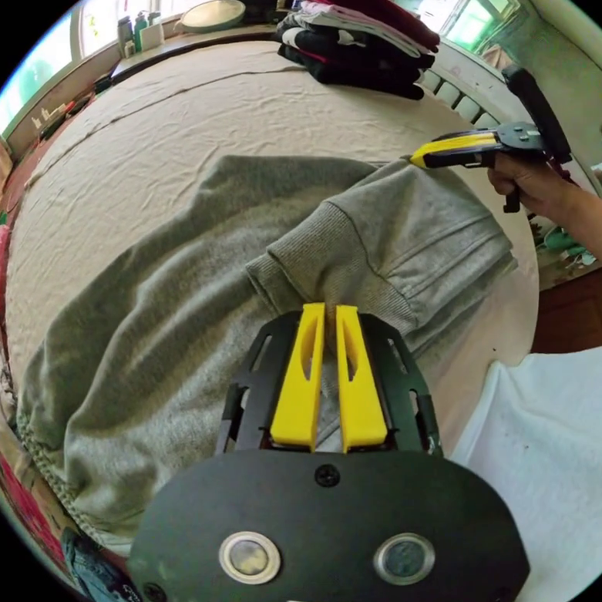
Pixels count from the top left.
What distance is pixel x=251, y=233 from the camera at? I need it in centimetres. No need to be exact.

The depth is 19cm.

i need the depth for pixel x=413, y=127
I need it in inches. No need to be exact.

13in, roughly.

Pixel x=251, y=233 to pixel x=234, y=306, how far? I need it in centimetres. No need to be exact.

7cm or so.

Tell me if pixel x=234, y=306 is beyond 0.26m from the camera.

No.

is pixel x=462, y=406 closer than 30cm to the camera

Yes.

